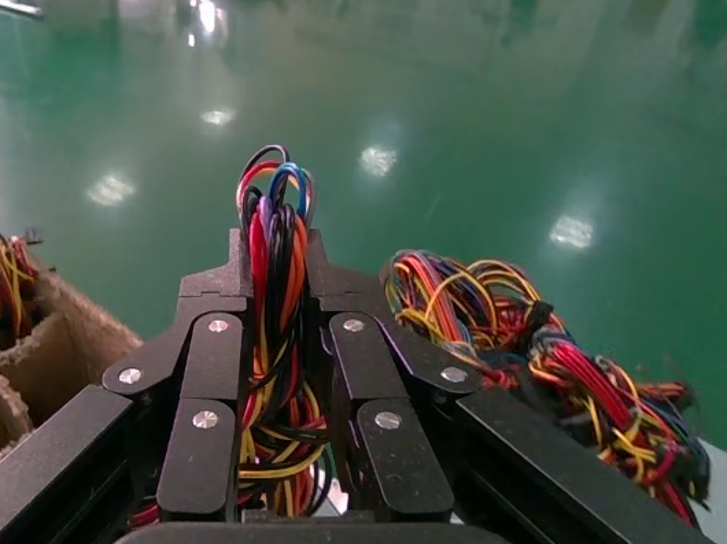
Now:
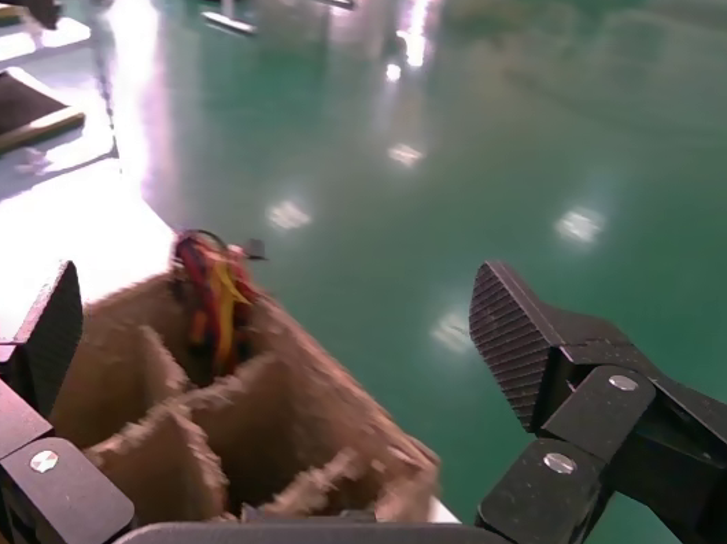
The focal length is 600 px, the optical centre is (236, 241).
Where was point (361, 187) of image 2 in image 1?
[167, 156]
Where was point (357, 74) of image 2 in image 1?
[154, 47]
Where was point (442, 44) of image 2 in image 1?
[232, 10]
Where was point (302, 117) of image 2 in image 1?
[103, 96]
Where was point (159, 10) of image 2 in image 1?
out of view
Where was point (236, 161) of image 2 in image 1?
[43, 147]
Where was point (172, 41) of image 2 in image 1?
out of view
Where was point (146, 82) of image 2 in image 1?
out of view
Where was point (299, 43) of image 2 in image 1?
[90, 21]
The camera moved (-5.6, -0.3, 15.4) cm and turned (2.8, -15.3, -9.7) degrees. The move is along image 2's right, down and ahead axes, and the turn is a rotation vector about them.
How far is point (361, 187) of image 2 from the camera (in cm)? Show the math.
In image 1: (167, 156)
Lens distortion: small
Without the rotation = (167, 156) rotated by (-2.8, 15.3, 9.7) degrees = (340, 188)
Shift in x = 340 - 361 = -21 px
Pixels from centre = 340 - 236 = 104 px
Depth = (focal length * move right - pixels from centre * move ahead) / shift = (600 * (-5.6) - 104 * 15.4) / (-21) = (-3360 - 1601.6) / (-21) = -4961.6 / (-21) = 236.3 cm
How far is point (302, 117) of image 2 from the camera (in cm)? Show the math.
In image 1: (103, 96)
Lens distortion: small
Without the rotation = (103, 96) rotated by (-2.8, 15.3, 9.7) degrees = (288, 123)
Shift in x = 288 - 302 = -14 px
Pixels from centre = 288 - 236 = 52 px
Depth = (focal length * move right - pixels from centre * move ahead) / shift = (600 * (-5.6) - 52 * 15.4) / (-14) = (-3360 - 800.8) / (-14) = -4160.8 / (-14) = 297.2 cm
